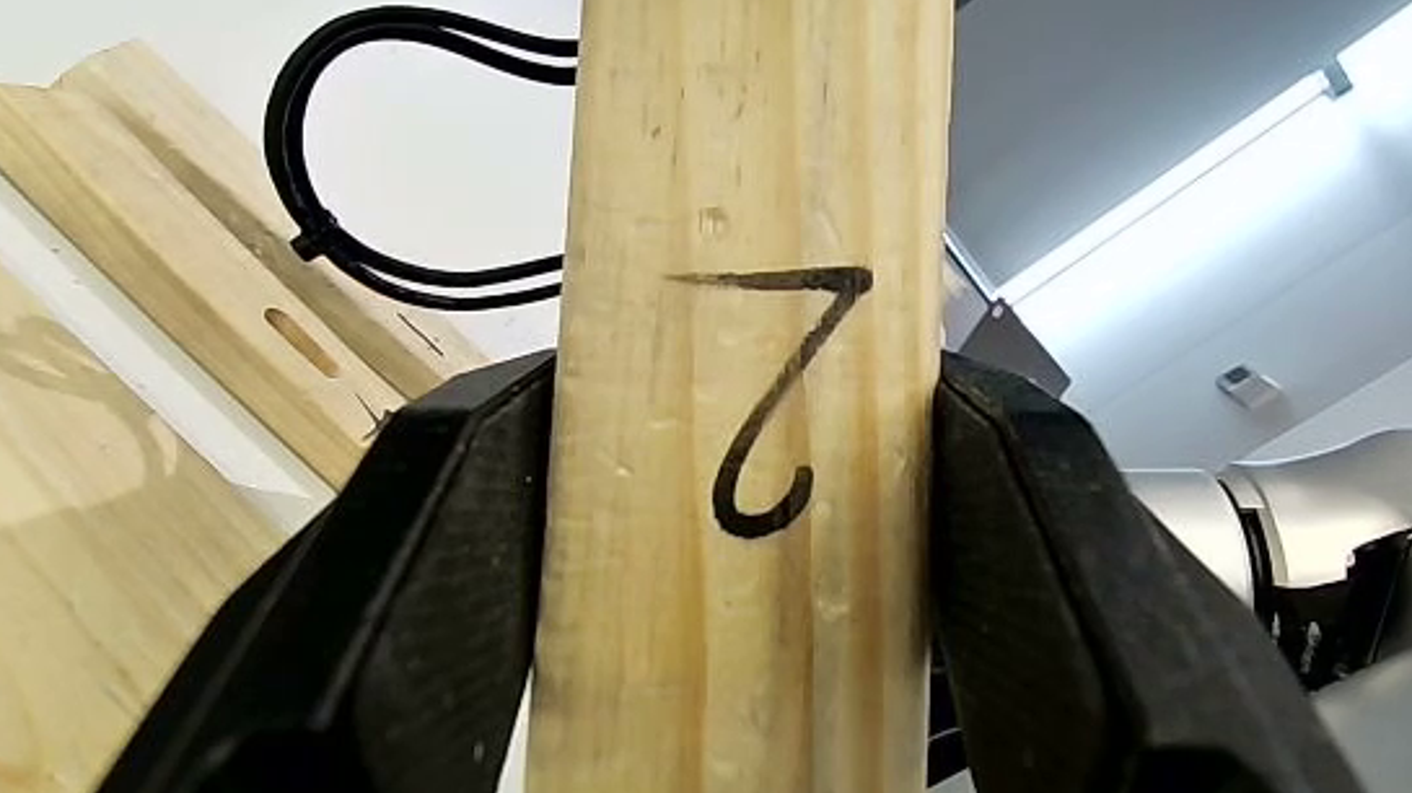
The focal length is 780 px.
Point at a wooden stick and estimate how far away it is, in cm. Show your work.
Position in the image: (734, 623)
Edge pixels: (572, 240), (940, 254)
Size in pixels = √((940 - 572)² + (254 - 240)²) = 368 px
True size ≈ 3.9 cm
Distance = focal length × true size / size in pixels = 780 × 3.9 / 368 = 8.3 cm
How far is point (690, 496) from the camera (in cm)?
7.9
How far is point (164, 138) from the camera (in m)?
0.276
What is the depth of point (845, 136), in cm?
8.2
